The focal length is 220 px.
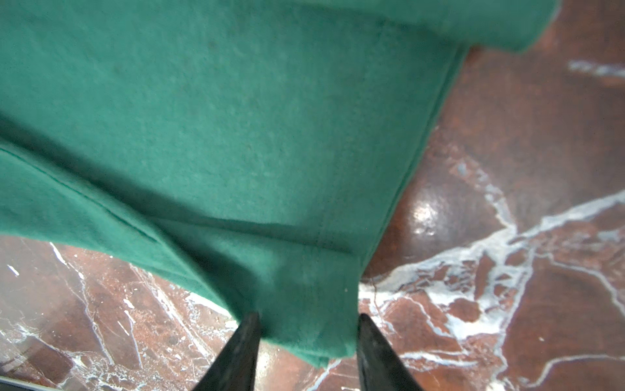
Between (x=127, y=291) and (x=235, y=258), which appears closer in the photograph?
(x=235, y=258)

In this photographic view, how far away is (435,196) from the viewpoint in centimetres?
8.3

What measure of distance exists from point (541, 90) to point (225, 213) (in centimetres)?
11.8

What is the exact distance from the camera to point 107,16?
3.03 inches

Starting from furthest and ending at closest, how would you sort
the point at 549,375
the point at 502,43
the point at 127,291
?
the point at 127,291 → the point at 549,375 → the point at 502,43

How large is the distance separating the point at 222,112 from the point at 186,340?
0.537ft

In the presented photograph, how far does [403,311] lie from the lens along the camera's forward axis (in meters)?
0.108

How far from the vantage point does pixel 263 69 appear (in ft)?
0.243

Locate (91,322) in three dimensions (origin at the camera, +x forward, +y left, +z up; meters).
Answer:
(0.189, 0.183, -0.101)

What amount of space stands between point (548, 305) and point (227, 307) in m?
0.143

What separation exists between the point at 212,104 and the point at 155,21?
0.029 m

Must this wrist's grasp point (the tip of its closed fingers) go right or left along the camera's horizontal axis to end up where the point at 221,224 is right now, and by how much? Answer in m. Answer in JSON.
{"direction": "left", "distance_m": 0.039}

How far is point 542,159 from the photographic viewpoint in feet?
0.234

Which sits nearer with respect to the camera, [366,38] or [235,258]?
[366,38]

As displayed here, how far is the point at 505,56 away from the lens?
64 millimetres

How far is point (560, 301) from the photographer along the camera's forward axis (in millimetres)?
88

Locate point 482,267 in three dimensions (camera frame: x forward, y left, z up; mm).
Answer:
(90, -73, -27)

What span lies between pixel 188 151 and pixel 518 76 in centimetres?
11.5

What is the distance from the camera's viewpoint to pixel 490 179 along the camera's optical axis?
77mm

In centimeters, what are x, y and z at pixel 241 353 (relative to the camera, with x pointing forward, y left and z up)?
(7.0, 2.0, -4.6)

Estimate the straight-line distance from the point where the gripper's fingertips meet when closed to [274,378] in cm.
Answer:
9.5

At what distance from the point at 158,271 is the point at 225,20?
0.128 metres

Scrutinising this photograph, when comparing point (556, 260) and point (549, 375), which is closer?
point (556, 260)

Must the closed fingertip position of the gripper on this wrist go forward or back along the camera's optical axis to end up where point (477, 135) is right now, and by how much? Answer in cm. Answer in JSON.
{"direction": "back", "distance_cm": 2.2}

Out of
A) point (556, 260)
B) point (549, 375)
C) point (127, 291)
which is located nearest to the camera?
point (556, 260)

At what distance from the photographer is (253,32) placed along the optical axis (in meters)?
0.070

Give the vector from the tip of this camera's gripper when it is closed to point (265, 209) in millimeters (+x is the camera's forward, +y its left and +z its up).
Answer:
(3, 16, 45)
